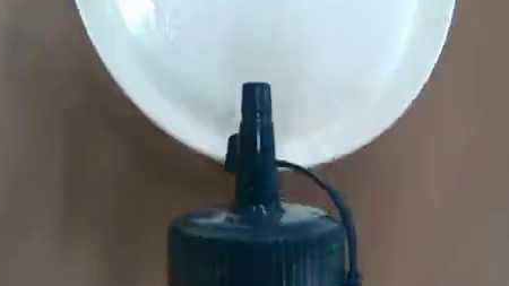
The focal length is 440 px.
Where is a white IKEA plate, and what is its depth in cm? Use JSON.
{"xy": [328, 9], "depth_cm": 22.6}
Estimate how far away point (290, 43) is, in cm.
22.5
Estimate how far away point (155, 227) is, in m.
0.227
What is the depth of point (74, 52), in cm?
19.4
